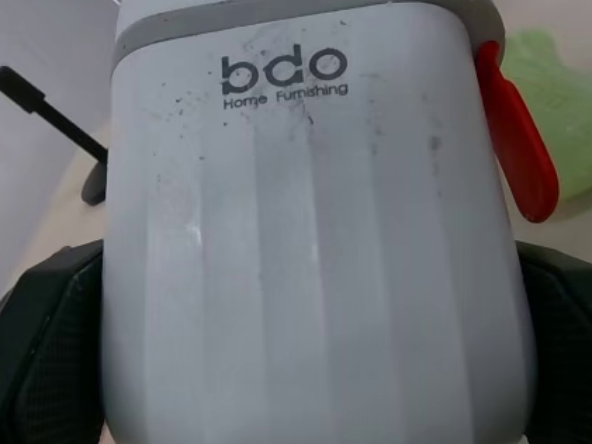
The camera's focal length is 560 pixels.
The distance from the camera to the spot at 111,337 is 7.4 cm.
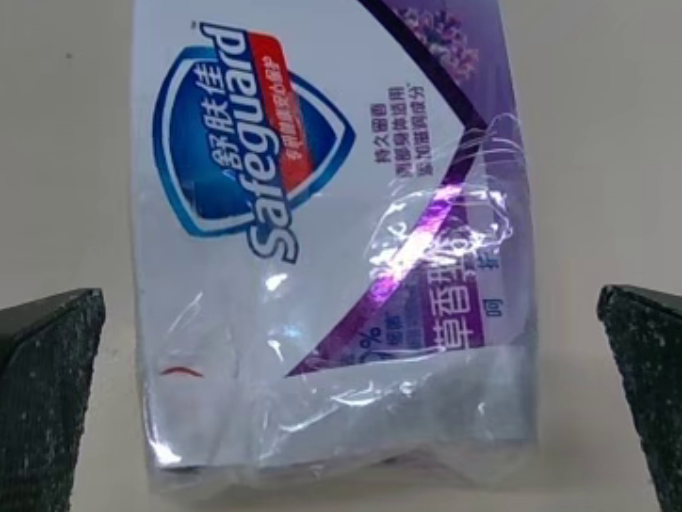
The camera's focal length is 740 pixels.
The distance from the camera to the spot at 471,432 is 10.2 cm.
